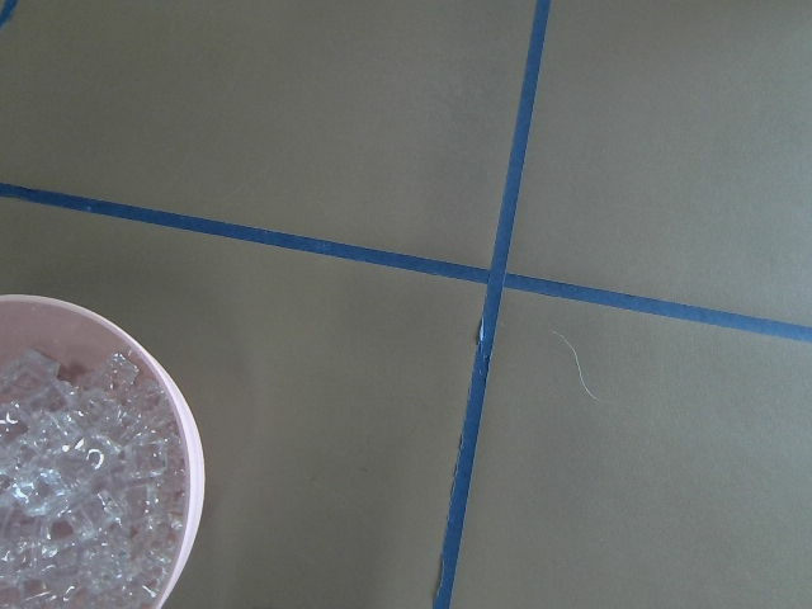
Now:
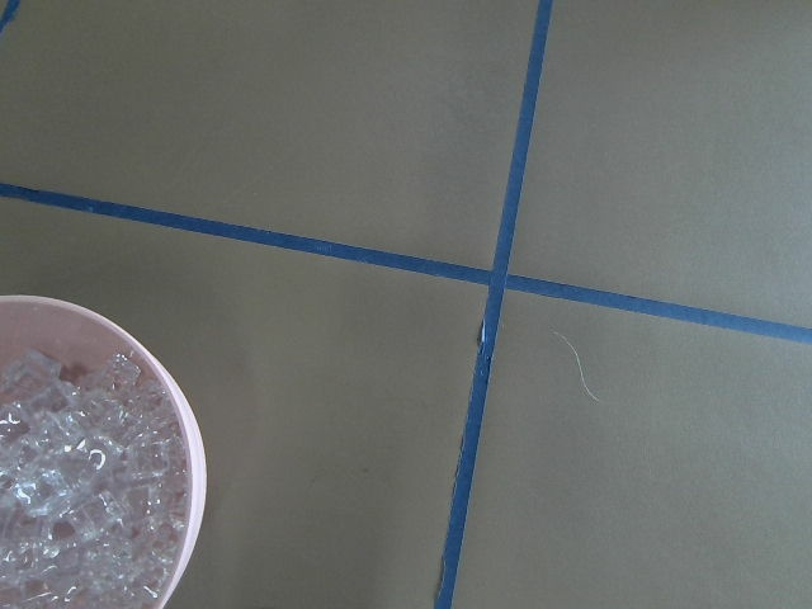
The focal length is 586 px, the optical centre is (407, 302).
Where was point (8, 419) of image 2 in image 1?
[6, 419]
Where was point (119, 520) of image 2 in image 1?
[118, 520]
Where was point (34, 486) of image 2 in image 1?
[32, 486]
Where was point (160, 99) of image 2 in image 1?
[158, 99]
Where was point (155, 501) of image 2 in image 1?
[153, 501]
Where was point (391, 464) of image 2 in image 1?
[390, 464]
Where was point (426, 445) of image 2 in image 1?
[425, 445]
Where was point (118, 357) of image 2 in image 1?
[116, 356]
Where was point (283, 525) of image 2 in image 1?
[282, 525]
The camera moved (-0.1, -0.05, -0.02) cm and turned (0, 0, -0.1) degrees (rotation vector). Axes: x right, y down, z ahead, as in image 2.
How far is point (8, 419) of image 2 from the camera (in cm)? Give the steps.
Same point in image 1: (6, 419)
Lens distortion: small
Without the rotation = (6, 419) rotated by (0, 0, 0.1) degrees = (6, 418)
Shift in x = 6 − 8 = -2 px, too small to triangulate
Estimated depth ≈ 34.0 cm
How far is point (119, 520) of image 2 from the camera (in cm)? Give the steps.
Same point in image 1: (118, 520)
Lens distortion: small
Without the rotation = (118, 520) rotated by (0, 0, 0.1) degrees = (118, 519)
Shift in x = 118 − 119 = -1 px, too small to triangulate
Estimated depth ≈ 32.6 cm
